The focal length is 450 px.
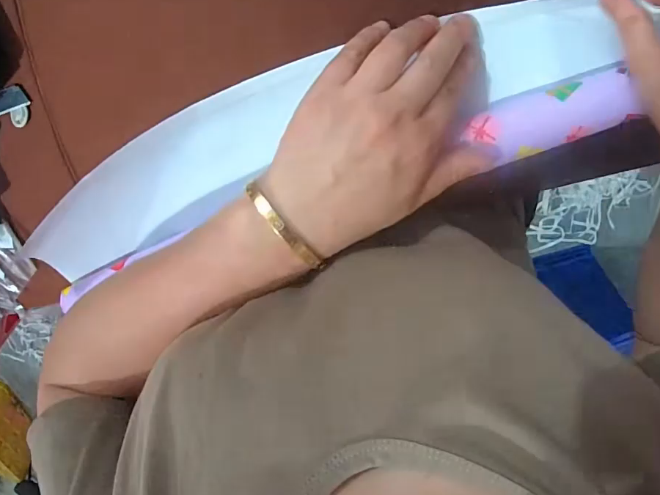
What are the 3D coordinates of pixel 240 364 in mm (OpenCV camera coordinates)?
(-43, 53, 198)

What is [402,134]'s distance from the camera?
0.21 meters

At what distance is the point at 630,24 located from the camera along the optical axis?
0.18 meters

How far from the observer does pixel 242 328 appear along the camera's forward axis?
0.21m

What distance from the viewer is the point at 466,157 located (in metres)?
0.24

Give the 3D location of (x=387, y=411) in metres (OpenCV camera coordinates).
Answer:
(0.021, 0.067, 0.173)

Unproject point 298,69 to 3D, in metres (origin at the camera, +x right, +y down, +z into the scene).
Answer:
(-0.022, -0.105, 0.255)

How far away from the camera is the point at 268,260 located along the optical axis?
0.753ft

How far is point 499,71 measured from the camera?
24.9cm

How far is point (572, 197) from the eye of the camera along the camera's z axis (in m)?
1.13

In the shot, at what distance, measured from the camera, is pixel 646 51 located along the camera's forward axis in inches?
7.24

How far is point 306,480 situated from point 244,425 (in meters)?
0.04

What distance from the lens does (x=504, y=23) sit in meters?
0.23
